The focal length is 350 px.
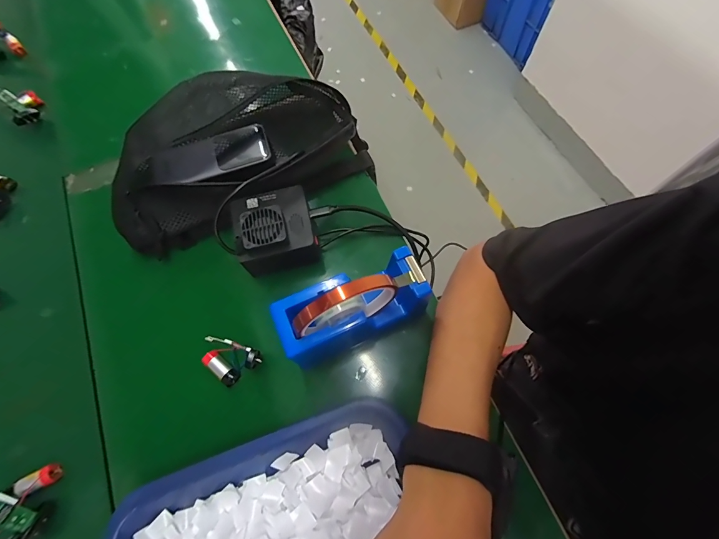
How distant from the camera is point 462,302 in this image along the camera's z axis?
1.000 feet

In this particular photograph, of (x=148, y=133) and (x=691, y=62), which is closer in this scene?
(x=148, y=133)

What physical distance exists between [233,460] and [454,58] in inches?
66.65

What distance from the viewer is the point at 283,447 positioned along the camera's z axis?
0.976 ft

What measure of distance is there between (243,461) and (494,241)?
0.294 m

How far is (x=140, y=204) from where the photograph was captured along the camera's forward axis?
350mm

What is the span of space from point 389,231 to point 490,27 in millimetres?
1617

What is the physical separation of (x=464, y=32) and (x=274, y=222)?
1.697m

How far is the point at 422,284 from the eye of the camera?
29.0 centimetres

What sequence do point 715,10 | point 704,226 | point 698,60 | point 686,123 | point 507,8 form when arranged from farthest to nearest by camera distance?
point 507,8, point 686,123, point 698,60, point 715,10, point 704,226

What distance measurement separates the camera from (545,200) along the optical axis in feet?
4.295

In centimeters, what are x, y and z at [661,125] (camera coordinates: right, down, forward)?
(104.8, -50.1, 122.4)

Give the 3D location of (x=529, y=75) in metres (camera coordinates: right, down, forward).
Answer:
(0.640, -0.732, 1.330)

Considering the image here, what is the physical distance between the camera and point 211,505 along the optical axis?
0.295 meters

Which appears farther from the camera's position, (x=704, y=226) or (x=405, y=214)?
(x=405, y=214)

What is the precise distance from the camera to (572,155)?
4.189 feet

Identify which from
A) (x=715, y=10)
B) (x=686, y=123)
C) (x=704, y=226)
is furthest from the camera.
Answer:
(x=686, y=123)

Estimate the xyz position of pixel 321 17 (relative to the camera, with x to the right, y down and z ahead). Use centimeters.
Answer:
(-17.9, -117.8, 164.8)

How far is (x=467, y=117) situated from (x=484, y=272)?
1.343m

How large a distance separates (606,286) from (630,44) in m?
1.318

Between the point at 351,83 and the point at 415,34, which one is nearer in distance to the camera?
the point at 351,83

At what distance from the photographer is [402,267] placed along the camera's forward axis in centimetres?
29.8

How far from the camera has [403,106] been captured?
4.630 feet
